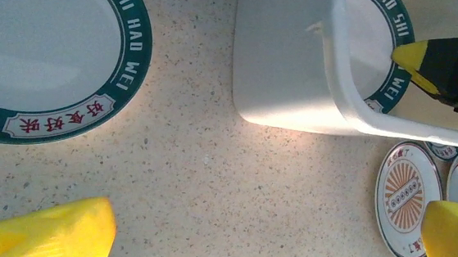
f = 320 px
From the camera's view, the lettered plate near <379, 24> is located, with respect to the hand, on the right.
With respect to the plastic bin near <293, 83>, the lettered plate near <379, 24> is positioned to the right in the frame.
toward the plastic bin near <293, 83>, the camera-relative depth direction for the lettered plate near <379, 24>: closer
